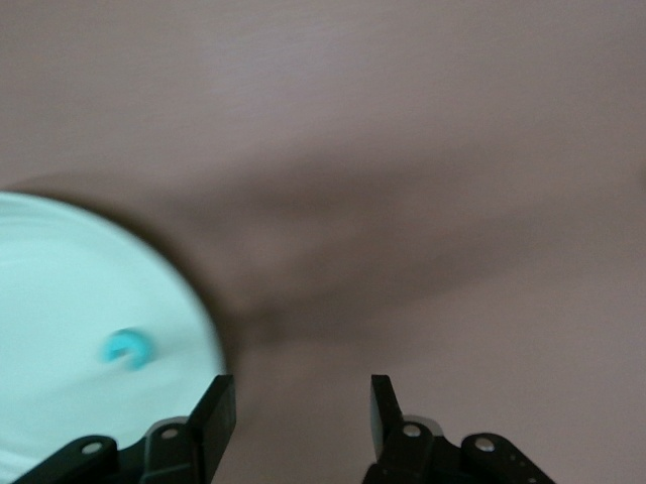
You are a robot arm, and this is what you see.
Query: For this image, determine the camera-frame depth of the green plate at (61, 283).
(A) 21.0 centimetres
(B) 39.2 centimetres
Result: A
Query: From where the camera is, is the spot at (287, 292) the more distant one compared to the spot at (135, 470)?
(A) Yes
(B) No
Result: A
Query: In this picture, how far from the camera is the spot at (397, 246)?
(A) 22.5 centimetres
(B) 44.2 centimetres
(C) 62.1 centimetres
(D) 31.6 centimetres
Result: A
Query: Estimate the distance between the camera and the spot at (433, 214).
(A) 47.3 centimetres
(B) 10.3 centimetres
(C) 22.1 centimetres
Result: C
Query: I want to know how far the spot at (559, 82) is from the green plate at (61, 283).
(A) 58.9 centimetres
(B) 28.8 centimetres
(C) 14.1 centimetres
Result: B
